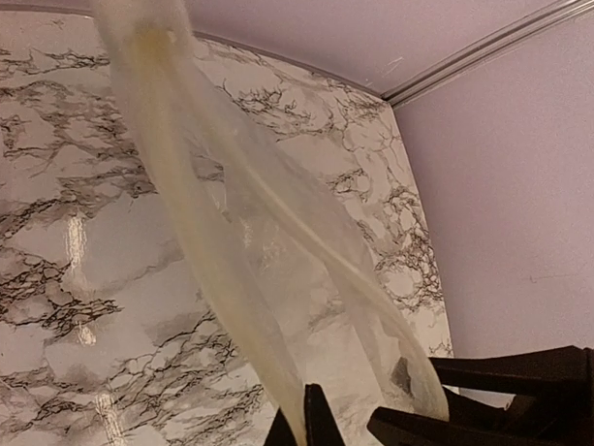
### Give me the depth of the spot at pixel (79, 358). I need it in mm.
About 204 mm

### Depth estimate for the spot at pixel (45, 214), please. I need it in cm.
About 21.5 cm

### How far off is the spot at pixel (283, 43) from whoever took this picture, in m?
About 0.461 m

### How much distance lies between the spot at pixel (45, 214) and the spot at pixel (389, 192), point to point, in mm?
About 498 mm

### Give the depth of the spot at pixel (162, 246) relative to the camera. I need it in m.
About 0.279 m

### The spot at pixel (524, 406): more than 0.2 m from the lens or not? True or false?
False

